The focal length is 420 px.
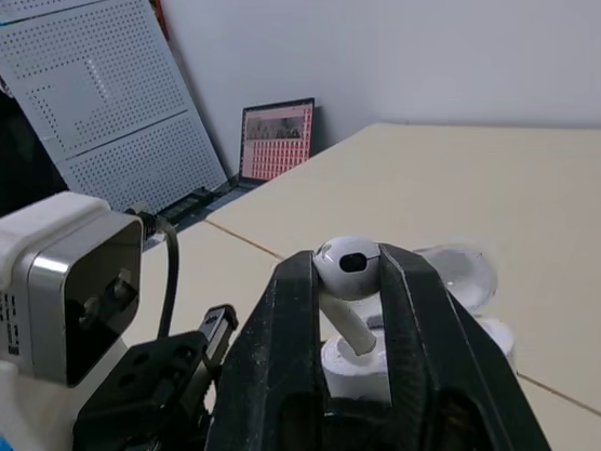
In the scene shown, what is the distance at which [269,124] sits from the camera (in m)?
1.030

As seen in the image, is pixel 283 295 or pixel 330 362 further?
pixel 330 362

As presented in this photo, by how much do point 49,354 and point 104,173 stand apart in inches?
48.41

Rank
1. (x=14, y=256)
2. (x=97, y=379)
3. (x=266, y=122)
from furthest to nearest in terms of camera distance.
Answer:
1. (x=266, y=122)
2. (x=97, y=379)
3. (x=14, y=256)

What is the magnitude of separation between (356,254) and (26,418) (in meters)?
0.101

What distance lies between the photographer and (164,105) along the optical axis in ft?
4.175

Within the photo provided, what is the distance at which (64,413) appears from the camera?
129 millimetres

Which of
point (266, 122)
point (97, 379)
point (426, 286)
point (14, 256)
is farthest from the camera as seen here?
point (266, 122)

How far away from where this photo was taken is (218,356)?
171 mm

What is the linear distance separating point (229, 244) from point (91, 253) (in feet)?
1.463

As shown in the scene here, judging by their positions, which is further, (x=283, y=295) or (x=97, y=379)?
(x=97, y=379)

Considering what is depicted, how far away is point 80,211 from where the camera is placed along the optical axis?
0.129 metres

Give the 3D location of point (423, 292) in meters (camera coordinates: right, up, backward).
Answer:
(0.022, -0.012, -0.074)

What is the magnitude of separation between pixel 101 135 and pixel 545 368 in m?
1.233

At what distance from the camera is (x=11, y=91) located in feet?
3.526

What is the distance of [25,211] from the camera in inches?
4.83

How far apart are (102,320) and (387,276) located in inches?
3.60

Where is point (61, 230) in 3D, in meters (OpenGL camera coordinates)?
(-0.068, -0.002, -0.121)

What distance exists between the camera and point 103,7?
3.760ft

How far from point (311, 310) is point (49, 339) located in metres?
0.079

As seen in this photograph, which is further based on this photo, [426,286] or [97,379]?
[97,379]

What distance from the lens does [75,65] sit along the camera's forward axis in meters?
1.136

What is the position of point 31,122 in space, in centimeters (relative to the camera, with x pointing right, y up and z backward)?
(-70.7, 27.0, -111.0)
